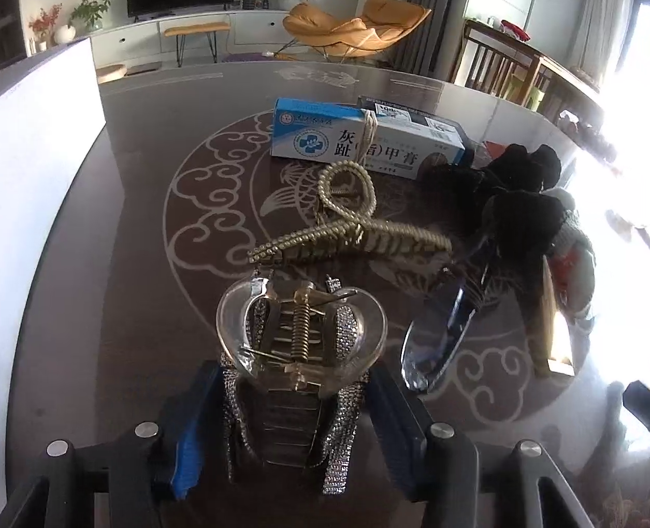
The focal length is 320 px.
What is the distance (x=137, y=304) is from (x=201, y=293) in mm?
34

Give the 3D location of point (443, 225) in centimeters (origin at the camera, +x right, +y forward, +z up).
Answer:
(8.5, 21.6, 2.8)

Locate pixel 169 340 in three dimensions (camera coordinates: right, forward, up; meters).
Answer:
(-0.071, 0.131, -0.035)

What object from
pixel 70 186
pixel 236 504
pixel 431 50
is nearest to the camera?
pixel 236 504

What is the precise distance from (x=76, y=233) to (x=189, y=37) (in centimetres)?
259.8

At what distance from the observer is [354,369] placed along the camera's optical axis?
0.10 metres

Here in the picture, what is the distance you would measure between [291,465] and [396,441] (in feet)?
0.17

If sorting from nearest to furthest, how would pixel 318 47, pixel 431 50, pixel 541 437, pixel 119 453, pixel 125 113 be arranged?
pixel 119 453
pixel 541 437
pixel 125 113
pixel 318 47
pixel 431 50

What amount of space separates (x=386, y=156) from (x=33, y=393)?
10.74 inches

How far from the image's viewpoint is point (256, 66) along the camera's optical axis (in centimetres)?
40.6

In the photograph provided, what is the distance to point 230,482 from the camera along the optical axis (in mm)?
98

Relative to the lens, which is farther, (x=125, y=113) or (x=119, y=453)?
(x=125, y=113)

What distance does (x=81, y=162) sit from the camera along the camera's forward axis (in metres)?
0.20

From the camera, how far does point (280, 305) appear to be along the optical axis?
0.11 m

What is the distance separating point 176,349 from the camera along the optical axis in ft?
0.42

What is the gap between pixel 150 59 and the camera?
1.90 metres

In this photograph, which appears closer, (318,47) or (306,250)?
(306,250)

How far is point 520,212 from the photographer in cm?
16.2

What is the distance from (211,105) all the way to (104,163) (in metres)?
0.13

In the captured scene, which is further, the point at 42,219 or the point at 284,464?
the point at 42,219

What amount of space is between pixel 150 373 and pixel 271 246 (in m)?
0.09

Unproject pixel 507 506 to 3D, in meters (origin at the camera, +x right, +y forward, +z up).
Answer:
(0.047, 0.050, -0.056)

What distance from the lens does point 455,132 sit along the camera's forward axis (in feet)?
0.77
